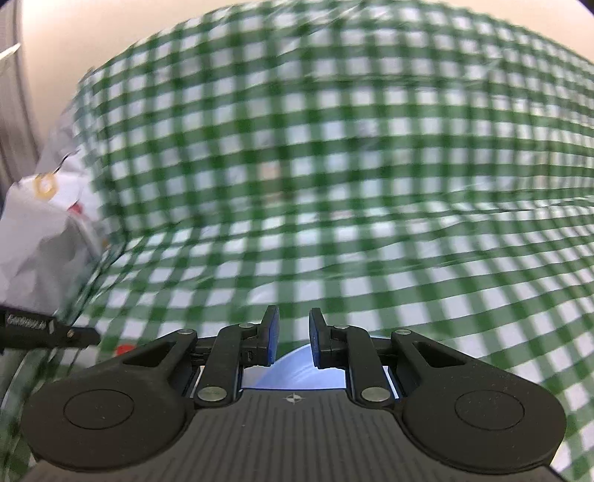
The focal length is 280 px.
distance from camera to point (464, 237) = 39.9 centimeters
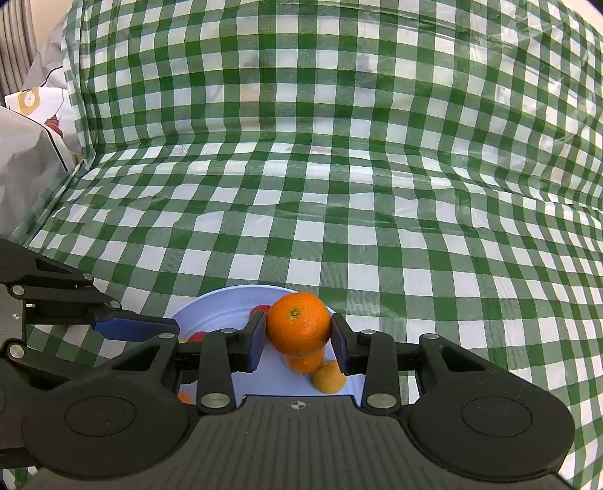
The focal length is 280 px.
distance from camera to point (156, 100) = 41.1 centimeters
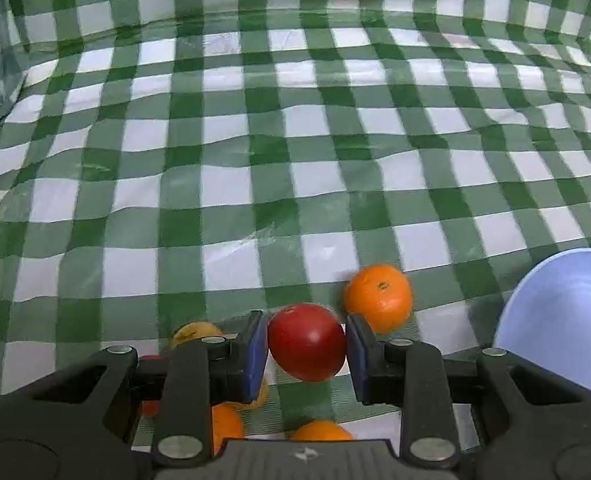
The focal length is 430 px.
distance from camera to point (288, 348) = 14.6 centimeters
